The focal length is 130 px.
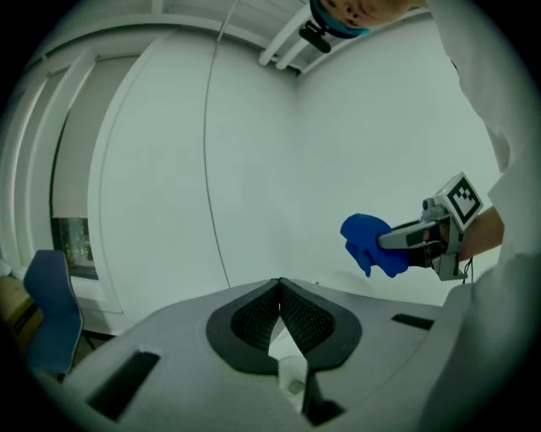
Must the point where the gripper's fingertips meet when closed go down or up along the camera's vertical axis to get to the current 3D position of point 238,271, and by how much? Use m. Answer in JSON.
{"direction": "down", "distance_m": 0.351}

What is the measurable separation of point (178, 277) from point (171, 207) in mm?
443

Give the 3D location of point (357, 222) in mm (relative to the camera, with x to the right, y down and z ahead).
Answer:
(154, 12, 210)

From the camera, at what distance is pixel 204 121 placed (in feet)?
2.254

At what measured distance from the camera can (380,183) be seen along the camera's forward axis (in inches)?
21.67

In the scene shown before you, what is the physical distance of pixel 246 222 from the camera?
0.885 meters

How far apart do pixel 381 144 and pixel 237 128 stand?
942mm

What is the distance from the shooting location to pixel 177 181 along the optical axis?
64.9cm

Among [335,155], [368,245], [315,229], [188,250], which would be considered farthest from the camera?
[315,229]

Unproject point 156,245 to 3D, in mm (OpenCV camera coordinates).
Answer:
(-703, 181, 599)

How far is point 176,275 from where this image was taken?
655 mm

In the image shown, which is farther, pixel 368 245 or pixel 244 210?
pixel 244 210

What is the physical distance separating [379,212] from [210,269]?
1074 mm

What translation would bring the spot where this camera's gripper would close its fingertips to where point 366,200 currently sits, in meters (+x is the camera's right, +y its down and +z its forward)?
(0.514, -0.141, 0.517)

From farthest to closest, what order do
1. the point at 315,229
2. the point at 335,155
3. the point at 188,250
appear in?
the point at 315,229 > the point at 335,155 > the point at 188,250

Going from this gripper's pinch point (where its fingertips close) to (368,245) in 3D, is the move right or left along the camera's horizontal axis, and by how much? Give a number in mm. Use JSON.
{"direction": "right", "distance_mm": 155}

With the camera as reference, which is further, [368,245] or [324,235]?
[324,235]

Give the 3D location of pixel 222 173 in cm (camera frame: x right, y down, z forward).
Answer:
(-33.8, -28.2, 78.8)

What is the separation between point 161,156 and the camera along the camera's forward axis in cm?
58.0

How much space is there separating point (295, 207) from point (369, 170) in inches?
25.29

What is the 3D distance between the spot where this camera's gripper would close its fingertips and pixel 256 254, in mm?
869

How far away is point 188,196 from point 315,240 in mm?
935

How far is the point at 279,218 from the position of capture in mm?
1024

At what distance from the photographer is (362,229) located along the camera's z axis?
0.661 ft

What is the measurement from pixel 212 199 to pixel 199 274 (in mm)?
506

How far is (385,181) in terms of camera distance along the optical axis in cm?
52.5
